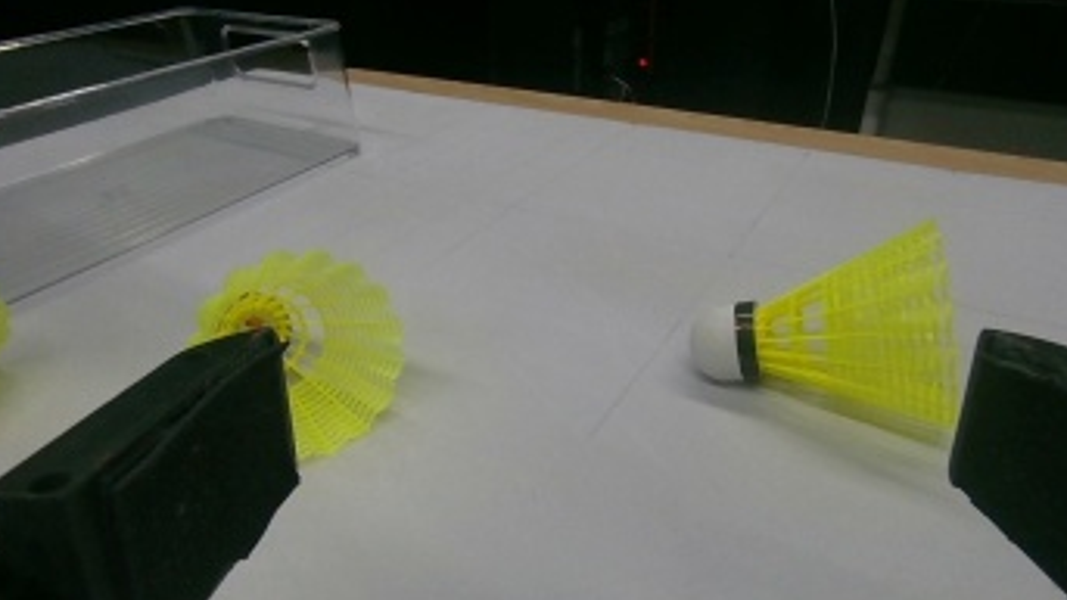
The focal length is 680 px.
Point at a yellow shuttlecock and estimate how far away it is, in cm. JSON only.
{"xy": [306, 293], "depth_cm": 21.4}
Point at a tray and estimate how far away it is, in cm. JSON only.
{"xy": [107, 129], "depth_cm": 30.4}
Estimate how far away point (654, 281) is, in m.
0.293
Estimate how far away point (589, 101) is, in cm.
50.9
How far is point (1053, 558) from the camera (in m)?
0.077
